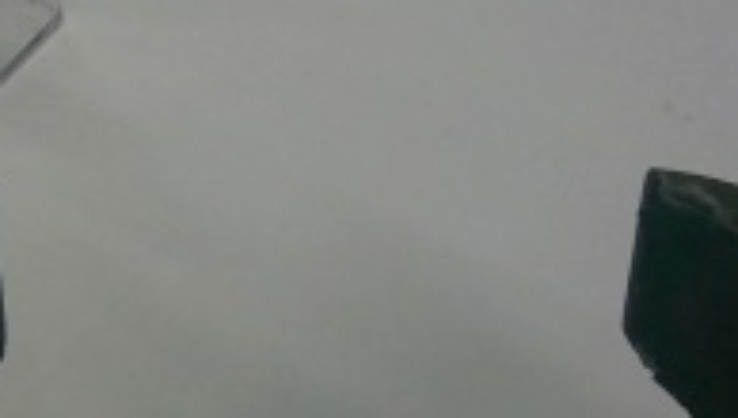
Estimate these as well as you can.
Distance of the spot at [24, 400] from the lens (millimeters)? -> 168mm
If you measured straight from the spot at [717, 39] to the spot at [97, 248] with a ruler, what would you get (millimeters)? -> 182mm
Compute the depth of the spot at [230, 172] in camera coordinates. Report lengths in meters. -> 0.205m
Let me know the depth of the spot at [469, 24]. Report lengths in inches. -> 9.6in
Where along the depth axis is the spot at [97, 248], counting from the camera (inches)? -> 7.4in
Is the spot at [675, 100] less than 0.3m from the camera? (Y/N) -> Y
